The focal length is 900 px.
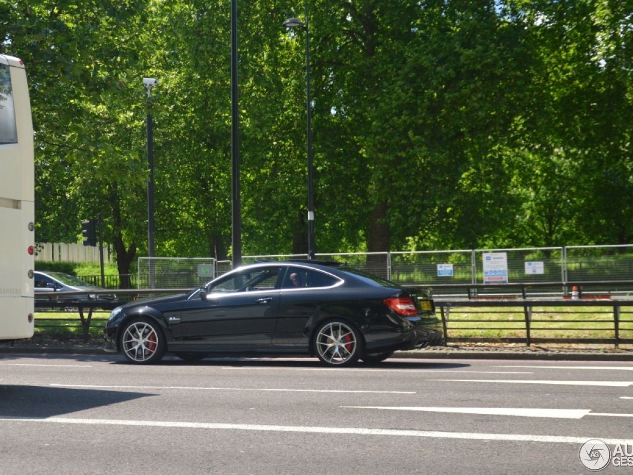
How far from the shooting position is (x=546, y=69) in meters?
33.3

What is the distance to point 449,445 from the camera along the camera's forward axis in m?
6.74

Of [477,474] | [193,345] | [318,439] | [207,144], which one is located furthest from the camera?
[207,144]

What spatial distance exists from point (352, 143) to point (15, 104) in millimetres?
25653

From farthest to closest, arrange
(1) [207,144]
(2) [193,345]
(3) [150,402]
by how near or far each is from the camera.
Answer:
(1) [207,144] > (2) [193,345] > (3) [150,402]

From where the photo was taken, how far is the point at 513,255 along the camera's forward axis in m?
29.7

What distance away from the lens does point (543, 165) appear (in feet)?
156

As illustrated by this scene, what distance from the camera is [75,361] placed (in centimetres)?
1497

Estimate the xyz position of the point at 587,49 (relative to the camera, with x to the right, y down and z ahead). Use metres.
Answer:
(10.13, -7.04, 33.76)

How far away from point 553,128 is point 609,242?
755 inches

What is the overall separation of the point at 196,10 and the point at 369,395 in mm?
29179

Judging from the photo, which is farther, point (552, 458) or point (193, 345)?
point (193, 345)

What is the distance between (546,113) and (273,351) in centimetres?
2173

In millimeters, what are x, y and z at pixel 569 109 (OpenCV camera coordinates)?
(9785, -4958, 34908)

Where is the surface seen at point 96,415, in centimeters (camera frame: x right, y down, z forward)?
(-206, 166, 838)

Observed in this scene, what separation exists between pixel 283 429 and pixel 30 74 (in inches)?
587

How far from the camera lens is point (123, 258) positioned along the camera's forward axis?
5037 cm

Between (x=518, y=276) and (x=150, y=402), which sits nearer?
(x=150, y=402)

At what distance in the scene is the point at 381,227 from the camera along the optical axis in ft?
112

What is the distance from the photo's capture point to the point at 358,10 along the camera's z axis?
1316 inches

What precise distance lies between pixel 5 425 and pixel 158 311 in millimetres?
5814

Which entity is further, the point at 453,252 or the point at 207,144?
the point at 207,144

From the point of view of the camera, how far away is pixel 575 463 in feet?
19.8
